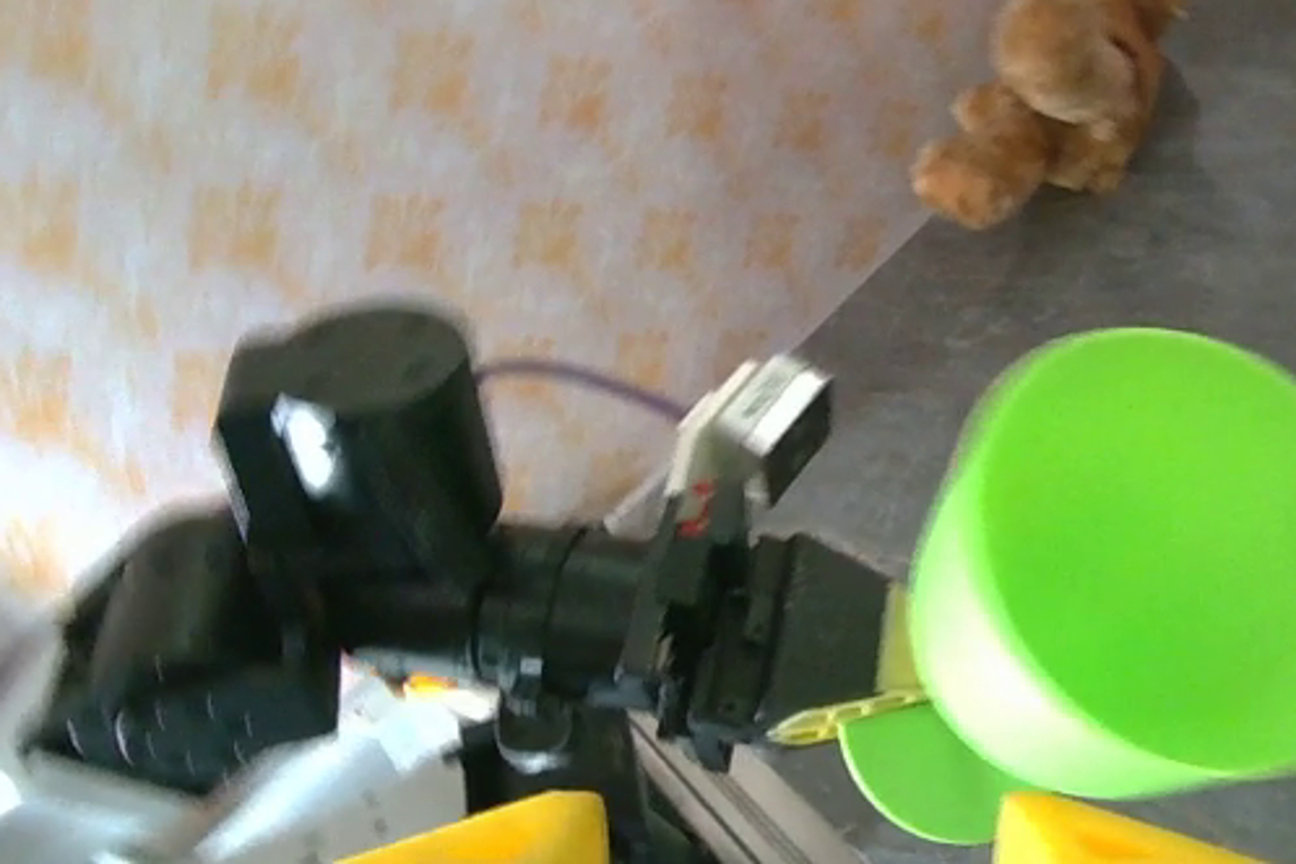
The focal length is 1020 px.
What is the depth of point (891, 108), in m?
0.82
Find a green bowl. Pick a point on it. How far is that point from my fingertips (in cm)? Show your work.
Where the fingertips would meet: pixel (805, 842), depth ≈ 9.3 cm
Green bowl: pixel (1156, 560), depth ≈ 17.2 cm
Ahead = object depth - fingertip depth = 17.2 - 9.3 = 7.9 cm
Right of the fingertips ≈ 6.0 cm
Down from the fingertips ≈ -1.8 cm
Total distance = √(ahead² + right² + down²) = √(7.9² + 6.0² + (-1.8)²) = 10.1 cm
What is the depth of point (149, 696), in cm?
28.7
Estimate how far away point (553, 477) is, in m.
0.76
